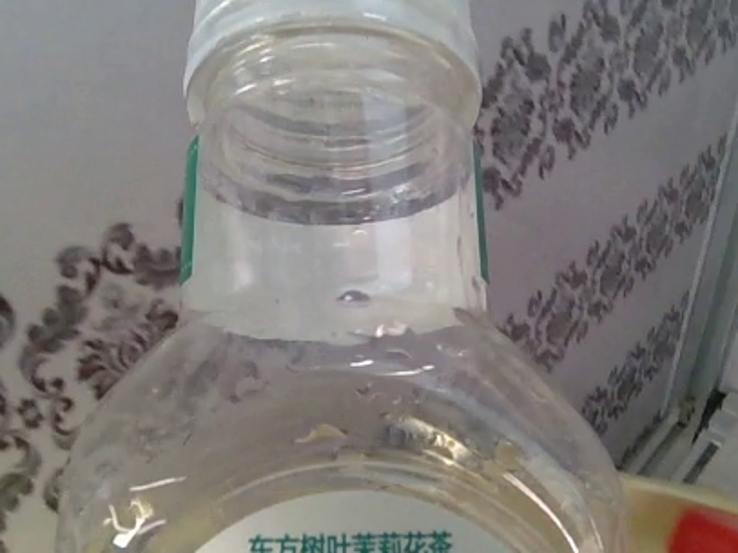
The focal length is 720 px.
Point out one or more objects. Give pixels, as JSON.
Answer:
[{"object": "upright clear bottle", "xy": [334, 436]}]

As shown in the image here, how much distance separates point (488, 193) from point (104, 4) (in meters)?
0.179

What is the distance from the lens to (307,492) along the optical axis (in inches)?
2.49

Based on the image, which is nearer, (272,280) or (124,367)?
(272,280)

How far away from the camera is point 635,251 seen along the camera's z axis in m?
0.453

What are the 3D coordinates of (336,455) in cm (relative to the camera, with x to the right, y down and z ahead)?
(-0.3, 1.7, 6.6)

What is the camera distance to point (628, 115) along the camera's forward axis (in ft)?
1.224

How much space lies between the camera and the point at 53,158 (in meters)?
0.154

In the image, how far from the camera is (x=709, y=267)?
0.559 m

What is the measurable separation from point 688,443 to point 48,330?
22.53 inches

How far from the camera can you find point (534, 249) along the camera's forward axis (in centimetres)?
34.5

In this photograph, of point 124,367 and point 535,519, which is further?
point 124,367

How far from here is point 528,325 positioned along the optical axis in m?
0.372

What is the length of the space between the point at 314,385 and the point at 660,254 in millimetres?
470

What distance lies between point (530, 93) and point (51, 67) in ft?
0.649

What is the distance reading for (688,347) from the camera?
0.615m

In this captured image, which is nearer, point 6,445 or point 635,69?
point 6,445

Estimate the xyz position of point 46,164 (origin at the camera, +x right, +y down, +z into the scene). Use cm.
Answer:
(-6.9, -2.4, 15.3)
